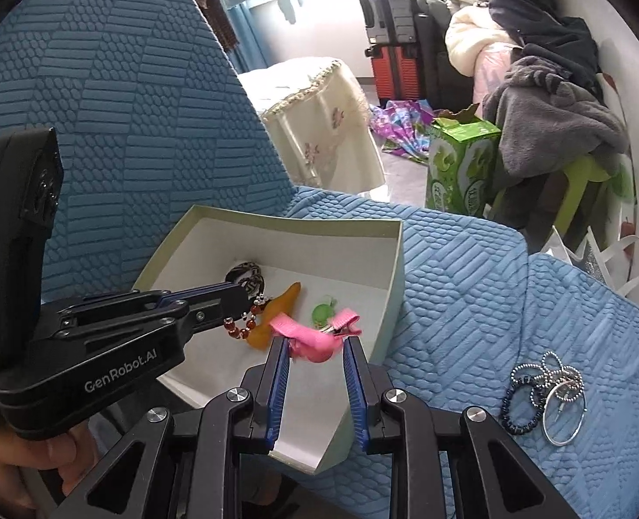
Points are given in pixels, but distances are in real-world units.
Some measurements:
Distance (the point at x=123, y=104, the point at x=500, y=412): 18 inches.
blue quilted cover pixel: x=467, y=290
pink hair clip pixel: x=315, y=333
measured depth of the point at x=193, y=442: 2 inches.
